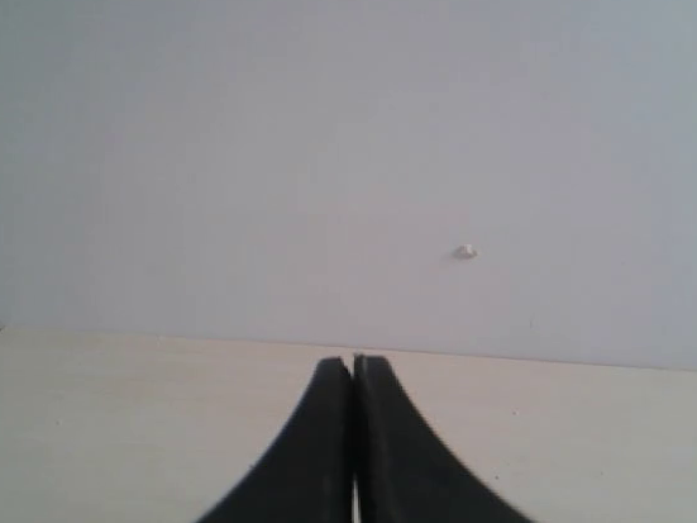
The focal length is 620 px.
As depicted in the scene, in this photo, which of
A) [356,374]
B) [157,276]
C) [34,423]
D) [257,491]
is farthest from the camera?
[157,276]

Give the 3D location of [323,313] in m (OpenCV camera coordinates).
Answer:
(-0.028, 0.056, 0.680)

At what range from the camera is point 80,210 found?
24.80 inches

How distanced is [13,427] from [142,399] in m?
0.104

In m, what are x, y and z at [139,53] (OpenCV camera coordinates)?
(-0.191, -0.190, 0.564)

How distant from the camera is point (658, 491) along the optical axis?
50.5cm

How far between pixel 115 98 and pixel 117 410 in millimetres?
286

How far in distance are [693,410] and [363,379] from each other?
63.9 cm

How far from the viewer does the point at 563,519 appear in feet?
1.529

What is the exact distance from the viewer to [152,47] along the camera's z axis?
0.562 metres

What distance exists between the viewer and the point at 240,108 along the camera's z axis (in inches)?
23.02

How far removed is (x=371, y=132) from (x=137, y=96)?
22.3 cm

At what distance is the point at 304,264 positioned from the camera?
65.5cm

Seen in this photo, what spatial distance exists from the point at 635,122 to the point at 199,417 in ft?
1.593

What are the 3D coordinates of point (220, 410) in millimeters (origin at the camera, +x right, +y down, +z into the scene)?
(-115, 134, 570)

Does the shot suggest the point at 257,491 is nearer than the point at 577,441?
Yes

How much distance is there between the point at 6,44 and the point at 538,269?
55.6cm

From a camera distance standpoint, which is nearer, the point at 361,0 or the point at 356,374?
the point at 356,374

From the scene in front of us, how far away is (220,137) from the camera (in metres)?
0.597

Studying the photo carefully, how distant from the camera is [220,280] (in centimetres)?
66.3

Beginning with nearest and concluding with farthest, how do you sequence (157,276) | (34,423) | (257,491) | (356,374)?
(257,491) → (356,374) → (34,423) → (157,276)

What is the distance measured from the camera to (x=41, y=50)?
1.849 ft
